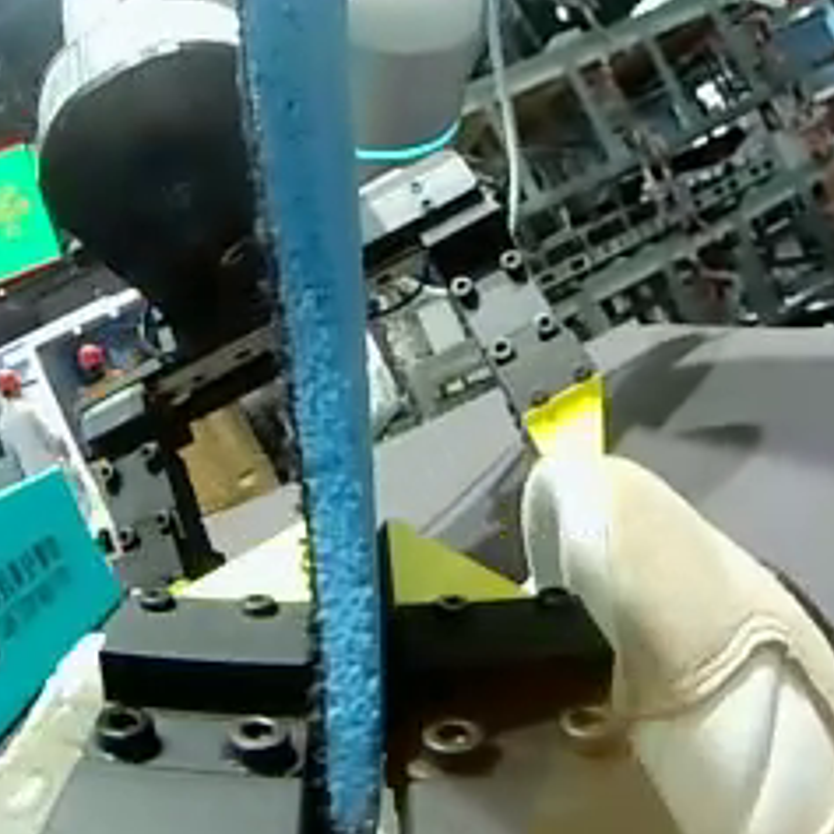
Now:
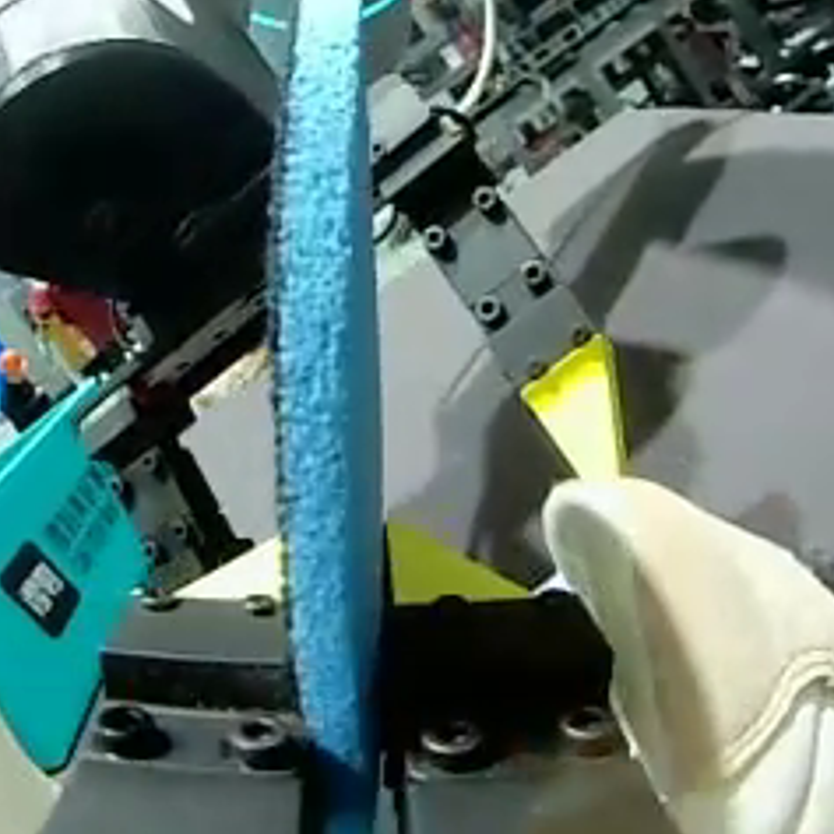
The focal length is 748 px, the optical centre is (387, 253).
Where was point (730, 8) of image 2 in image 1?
[737, 259]
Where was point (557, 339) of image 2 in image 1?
[559, 374]
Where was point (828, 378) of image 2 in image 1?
[798, 530]
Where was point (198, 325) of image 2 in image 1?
[222, 343]
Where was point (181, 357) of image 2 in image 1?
[197, 370]
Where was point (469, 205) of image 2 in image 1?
[495, 267]
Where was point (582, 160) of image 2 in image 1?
hidden
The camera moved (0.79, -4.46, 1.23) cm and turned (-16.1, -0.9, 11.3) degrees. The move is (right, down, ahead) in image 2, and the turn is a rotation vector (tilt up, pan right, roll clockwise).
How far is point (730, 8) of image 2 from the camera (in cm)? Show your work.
Same point in image 1: (737, 259)
Lens distortion: too large to triangulate
Depth by eye ≈ 228.5 cm
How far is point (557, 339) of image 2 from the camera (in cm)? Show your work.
Same point in image 1: (559, 374)
Lens distortion: small
With the camera's turn undone = (559, 374) rotated by (16.1, 0.9, -11.3) degrees = (571, 126)
Parallax in y = 126 - 339 = -213 px
Pixels from centre = 126 - 253 = -127 px
Depth = (focal length * move down - pixels from centre * move ahead) / parallax = (748 * (-4.46) - (-127) * 1.23) / (-213) = (-3336.08 - (-156.21)) / (-213) = -3179.87 / (-213) = 14.9 cm
